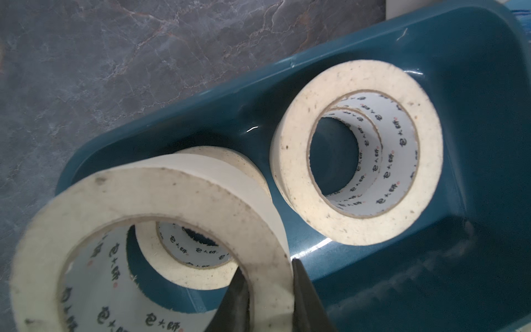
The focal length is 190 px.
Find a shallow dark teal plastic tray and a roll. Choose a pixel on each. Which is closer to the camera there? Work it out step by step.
Shallow dark teal plastic tray: pixel (447, 278), depth: about 19.1 cm
Roll: pixel (364, 92), depth: about 12.3 cm
Comparison: 12.3 < 19.1
Answer: roll
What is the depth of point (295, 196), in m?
0.122
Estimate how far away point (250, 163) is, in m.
0.164
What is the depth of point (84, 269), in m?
0.078
